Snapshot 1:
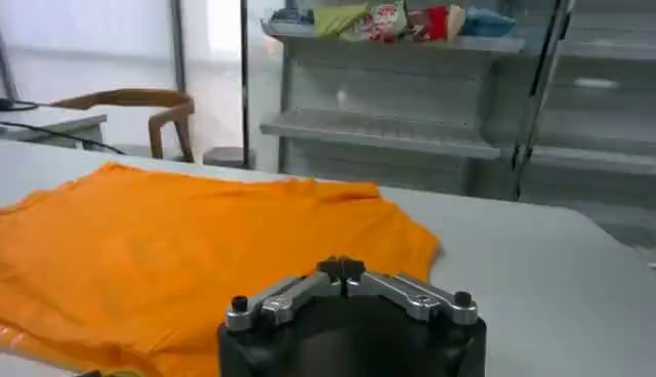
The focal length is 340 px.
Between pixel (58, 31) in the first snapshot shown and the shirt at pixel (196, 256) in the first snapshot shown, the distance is 242.8 centimetres.
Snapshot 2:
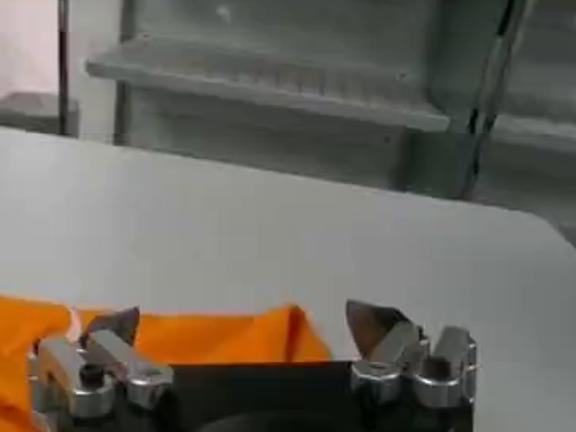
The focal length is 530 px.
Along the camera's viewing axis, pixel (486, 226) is 59.5 centimetres out.
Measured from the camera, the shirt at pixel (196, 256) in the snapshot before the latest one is 37.4 centimetres away.
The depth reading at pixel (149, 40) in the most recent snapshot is 154.0 centimetres.
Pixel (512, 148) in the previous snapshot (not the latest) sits 117.6 centimetres from the camera.
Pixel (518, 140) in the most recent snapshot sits 125.6 centimetres from the camera.
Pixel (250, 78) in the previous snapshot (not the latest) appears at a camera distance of 120.3 centimetres.
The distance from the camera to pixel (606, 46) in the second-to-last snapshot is 104.0 centimetres.
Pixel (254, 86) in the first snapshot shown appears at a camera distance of 124.2 centimetres.
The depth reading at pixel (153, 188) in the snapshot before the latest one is 53.2 centimetres.
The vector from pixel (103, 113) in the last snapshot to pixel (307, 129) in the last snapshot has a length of 61.8 centimetres.
